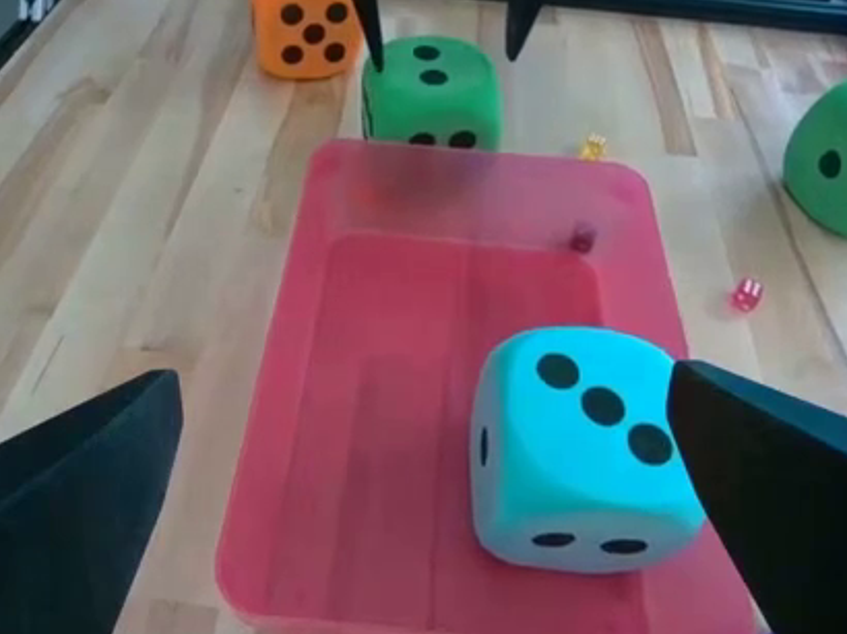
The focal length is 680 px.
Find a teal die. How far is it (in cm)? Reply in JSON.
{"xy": [583, 498], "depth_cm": 23.7}
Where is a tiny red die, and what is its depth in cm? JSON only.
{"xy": [744, 296], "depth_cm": 39.5}
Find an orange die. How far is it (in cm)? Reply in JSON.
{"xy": [304, 17], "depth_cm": 48.8}
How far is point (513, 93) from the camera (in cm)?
53.0
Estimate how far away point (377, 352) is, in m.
0.37
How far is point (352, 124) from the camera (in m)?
0.50
